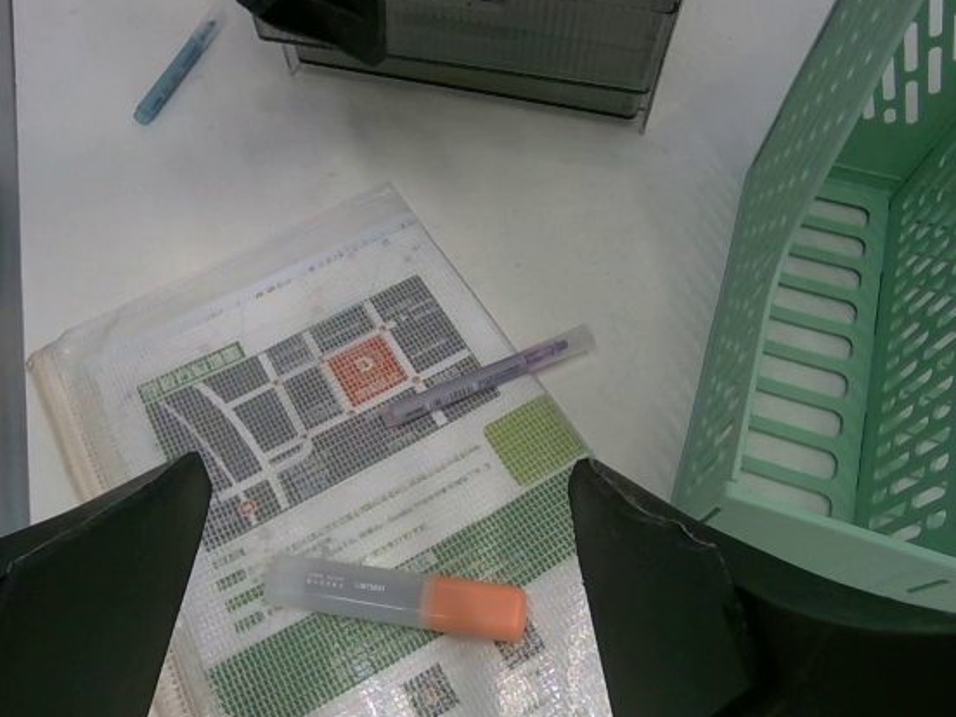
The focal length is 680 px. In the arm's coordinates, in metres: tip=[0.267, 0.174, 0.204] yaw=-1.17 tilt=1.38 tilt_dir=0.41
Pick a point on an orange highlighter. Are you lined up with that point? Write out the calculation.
Orange highlighter: pixel (425, 601)
Spot straight below the gripper: (411, 618)
Gap right in the image ≈ 0.005 m
Gap up in the image ≈ 0.007 m
Image right, in the arm's axes = (cos(yaw), sin(yaw)) = (cos(-1.17), sin(-1.17)) = (0.390, -0.921)
Image up, in the arm's axes = (-sin(yaw), cos(yaw)) = (0.921, 0.390)
Move = gap right × image right + gap up × image up = 0.005 × (0.390, -0.921) + 0.007 × (0.921, 0.390) = (0.008, -0.002) m
Goal = tip + move = (0.267, 0.174) + (0.008, -0.002) = (0.275, 0.172) m
Distance to move = √(0.008² + (-0.002)²) = 0.008 m
Lined up (within 0.02 m)? 0.008 < 0.02, so yes
